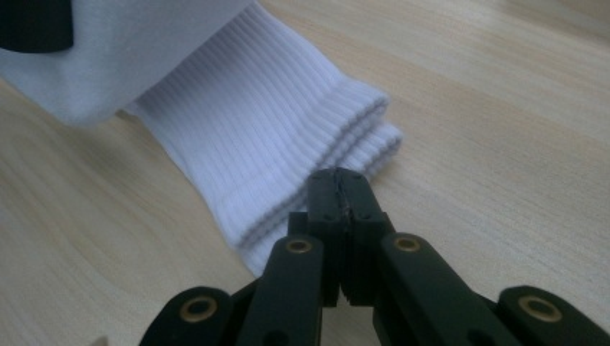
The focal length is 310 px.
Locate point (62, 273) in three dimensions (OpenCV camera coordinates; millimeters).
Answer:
(-100, 41, 128)

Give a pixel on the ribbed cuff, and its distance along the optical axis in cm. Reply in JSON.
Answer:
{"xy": [266, 136], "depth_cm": 11.6}

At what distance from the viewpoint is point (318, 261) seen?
6.2cm

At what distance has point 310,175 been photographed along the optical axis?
0.289ft

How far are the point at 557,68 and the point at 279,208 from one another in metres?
0.12

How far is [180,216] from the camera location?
12.6 cm

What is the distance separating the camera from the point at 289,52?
122 millimetres

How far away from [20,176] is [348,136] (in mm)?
158

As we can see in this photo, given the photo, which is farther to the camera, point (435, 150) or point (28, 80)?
point (435, 150)

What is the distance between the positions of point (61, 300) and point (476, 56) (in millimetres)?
193

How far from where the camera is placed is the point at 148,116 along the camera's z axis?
0.14 metres

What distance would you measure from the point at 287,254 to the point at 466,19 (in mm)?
126

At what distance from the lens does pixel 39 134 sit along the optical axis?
153 millimetres

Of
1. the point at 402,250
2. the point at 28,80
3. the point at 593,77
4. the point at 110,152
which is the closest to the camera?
the point at 402,250

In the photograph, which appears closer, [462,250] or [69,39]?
[69,39]

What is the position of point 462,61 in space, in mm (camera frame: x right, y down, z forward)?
(63, -45, 124)

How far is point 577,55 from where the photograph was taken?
11.6cm

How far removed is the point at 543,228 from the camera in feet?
0.33
